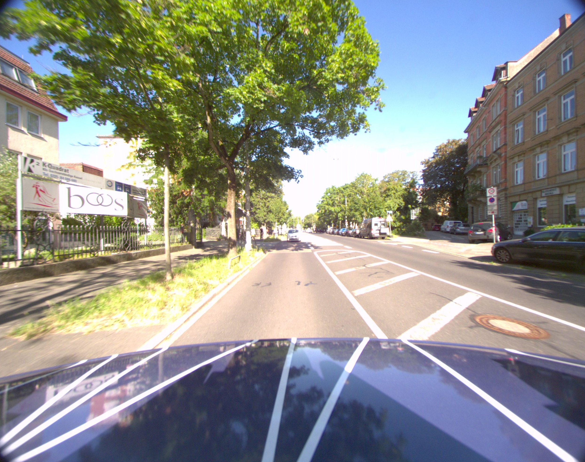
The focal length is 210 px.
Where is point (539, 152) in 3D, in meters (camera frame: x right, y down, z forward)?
(21.38, -6.80, 18.30)

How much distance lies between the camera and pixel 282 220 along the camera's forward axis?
118ft

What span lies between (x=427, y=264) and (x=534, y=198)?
1914cm

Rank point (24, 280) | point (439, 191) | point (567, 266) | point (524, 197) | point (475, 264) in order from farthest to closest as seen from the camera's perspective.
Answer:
point (439, 191) > point (524, 197) > point (475, 264) > point (567, 266) > point (24, 280)

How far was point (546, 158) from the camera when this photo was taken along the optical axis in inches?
696

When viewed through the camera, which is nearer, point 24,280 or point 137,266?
point 24,280

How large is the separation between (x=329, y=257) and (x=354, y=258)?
1283mm

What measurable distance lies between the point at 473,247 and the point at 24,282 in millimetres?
20793

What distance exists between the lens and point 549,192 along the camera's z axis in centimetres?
1723

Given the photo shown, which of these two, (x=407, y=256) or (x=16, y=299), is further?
(x=407, y=256)

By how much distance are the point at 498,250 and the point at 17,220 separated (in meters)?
18.6

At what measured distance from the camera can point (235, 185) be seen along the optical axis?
39.4 ft

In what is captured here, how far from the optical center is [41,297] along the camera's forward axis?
15.7ft

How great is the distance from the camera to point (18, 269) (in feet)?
21.1

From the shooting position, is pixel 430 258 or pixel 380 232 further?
pixel 380 232

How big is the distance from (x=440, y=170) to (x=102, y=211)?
51048 millimetres

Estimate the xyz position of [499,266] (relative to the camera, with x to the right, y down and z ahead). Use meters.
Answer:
(8.41, 1.45, 8.63)

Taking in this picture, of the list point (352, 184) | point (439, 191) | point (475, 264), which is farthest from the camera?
point (352, 184)

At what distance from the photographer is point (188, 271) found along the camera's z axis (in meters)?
7.17

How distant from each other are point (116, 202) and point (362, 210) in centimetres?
3751

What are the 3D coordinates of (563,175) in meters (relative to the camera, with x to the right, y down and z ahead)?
(20.99, -4.31, 16.38)

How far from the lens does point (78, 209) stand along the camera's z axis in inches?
317

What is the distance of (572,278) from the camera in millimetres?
6348
